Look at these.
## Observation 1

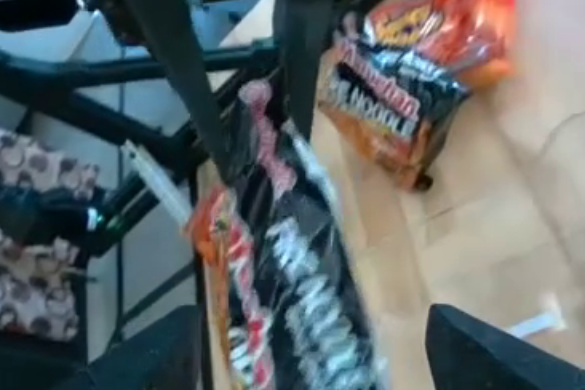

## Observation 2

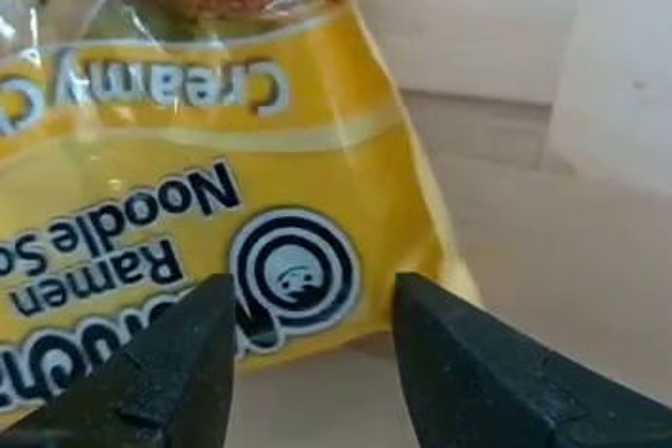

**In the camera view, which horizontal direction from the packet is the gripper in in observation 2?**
right

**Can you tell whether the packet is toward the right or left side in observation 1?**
right

